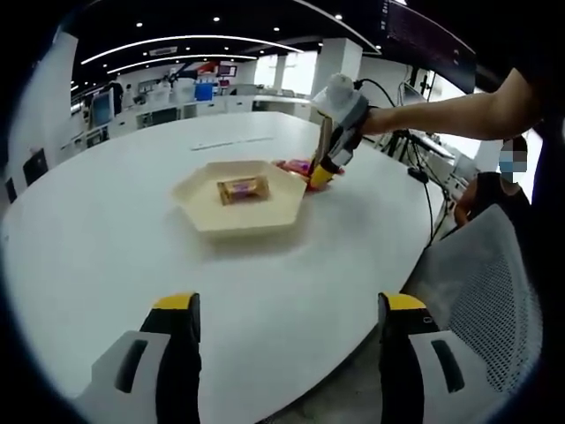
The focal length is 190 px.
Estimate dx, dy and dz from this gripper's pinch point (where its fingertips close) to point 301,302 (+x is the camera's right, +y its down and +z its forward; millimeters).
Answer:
(16, 40, 54)

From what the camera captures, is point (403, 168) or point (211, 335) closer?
point (211, 335)

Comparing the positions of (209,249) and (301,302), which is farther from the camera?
(209,249)

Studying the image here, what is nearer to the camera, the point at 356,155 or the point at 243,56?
the point at 356,155

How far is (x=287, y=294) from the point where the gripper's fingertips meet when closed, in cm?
6.9

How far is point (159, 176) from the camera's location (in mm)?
335

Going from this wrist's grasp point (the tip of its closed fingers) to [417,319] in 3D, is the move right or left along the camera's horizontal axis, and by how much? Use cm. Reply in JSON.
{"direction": "right", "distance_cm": 7.1}

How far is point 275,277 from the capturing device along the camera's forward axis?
0.653ft

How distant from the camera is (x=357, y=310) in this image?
0.575 ft

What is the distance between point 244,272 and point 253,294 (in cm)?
3.0

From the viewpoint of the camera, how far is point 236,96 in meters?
2.20

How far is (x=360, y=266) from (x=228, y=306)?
16.8 cm

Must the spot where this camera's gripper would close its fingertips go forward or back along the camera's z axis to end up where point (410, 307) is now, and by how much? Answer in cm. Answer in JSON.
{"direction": "back", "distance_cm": 4.3}

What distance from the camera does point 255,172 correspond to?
36.2cm

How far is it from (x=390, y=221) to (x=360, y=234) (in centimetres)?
9.4

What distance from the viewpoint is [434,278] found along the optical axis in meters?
0.21

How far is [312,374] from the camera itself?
0.385ft

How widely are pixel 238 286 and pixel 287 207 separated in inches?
6.04

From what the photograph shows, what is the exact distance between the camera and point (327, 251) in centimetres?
24.1

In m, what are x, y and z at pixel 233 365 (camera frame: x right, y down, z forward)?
(-0.047, 0.128, 0.116)

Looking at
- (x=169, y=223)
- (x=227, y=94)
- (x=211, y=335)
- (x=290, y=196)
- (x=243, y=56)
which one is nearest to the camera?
(x=211, y=335)

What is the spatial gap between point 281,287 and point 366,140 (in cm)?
477.9

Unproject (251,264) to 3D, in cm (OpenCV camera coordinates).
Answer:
(-4.3, 5.8, 20.9)

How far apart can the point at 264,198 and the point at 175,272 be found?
18.3 centimetres

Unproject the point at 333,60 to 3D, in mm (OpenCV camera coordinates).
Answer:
(976, -3377, 2974)

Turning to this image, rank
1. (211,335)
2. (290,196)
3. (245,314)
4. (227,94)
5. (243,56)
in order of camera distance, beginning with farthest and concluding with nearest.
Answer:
1. (243,56)
2. (227,94)
3. (290,196)
4. (245,314)
5. (211,335)

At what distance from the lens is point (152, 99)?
54.53 inches
